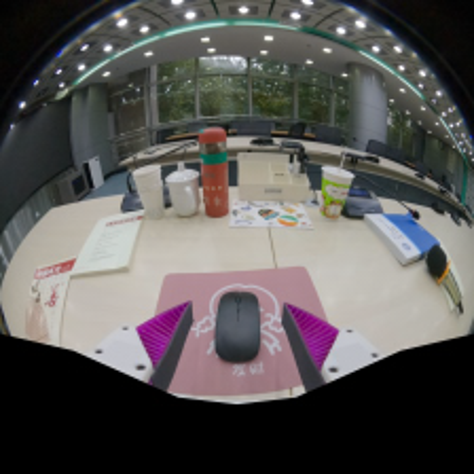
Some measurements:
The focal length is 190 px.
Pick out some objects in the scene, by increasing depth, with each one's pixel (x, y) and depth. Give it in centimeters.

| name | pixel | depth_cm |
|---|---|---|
| pink mouse pad | [197, 371] | 18.2 |
| black computer mouse | [238, 314] | 22.4 |
| white paper notepad | [111, 244] | 37.7 |
| red thermos bottle | [212, 142] | 37.7 |
| green paper cup | [335, 180] | 39.6 |
| white cup | [149, 180] | 41.7 |
| white ceramic mug | [183, 185] | 42.3 |
| sticker sheet | [246, 214] | 49.0 |
| beige box | [261, 176] | 56.0 |

